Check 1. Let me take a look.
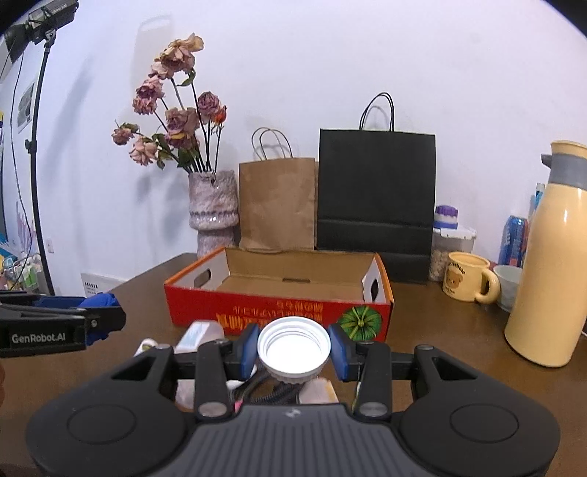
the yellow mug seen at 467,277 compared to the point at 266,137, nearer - The yellow mug seen at 467,277
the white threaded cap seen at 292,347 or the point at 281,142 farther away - The point at 281,142
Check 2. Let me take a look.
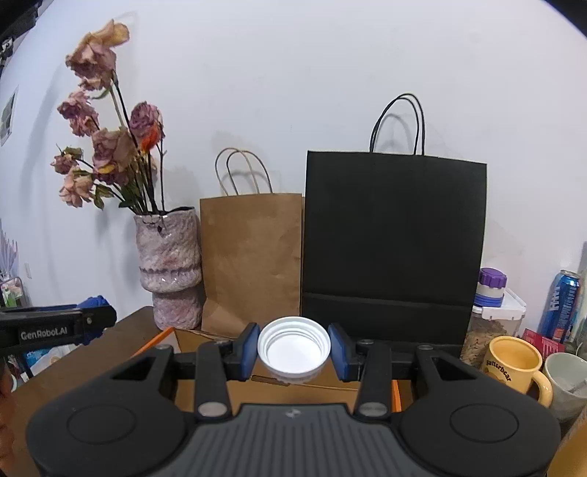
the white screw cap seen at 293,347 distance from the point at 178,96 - 60 cm
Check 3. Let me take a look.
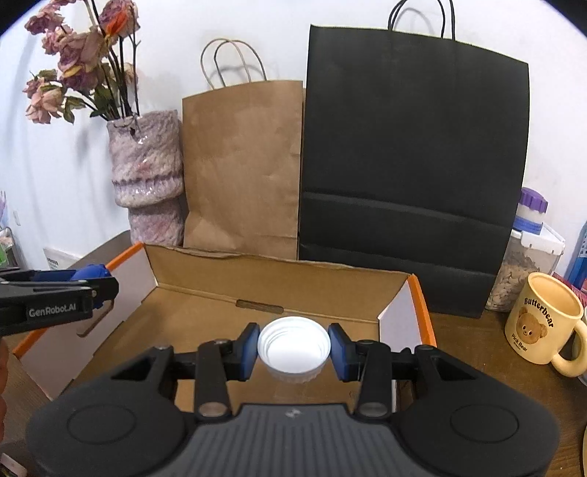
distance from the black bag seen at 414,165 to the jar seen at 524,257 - 19 cm
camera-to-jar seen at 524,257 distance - 25 cm
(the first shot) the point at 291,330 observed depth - 14 cm
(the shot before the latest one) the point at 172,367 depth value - 8 cm
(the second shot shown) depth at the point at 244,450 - 4 cm
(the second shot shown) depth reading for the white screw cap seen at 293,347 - 13 cm
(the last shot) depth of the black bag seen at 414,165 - 25 cm
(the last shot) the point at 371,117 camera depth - 24 cm
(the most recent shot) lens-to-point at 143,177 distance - 35 cm
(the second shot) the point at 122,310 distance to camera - 71 cm
